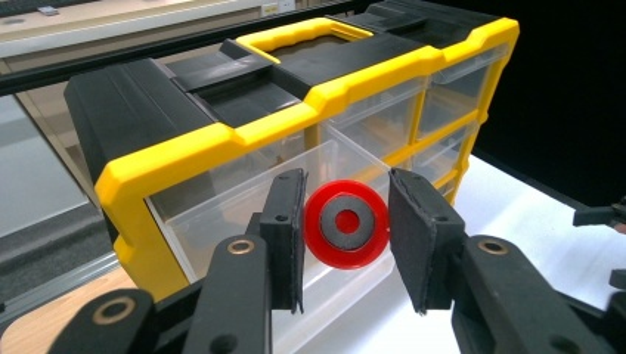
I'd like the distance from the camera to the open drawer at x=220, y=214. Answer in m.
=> ~0.182 metres
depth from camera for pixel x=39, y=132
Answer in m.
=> ~1.141 metres
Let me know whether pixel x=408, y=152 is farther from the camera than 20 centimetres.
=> yes
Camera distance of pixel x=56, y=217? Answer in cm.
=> ~134.8 centimetres
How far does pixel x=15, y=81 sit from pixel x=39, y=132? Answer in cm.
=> ~43.8 centimetres
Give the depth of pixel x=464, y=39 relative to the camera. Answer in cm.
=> ~30.6 centimetres
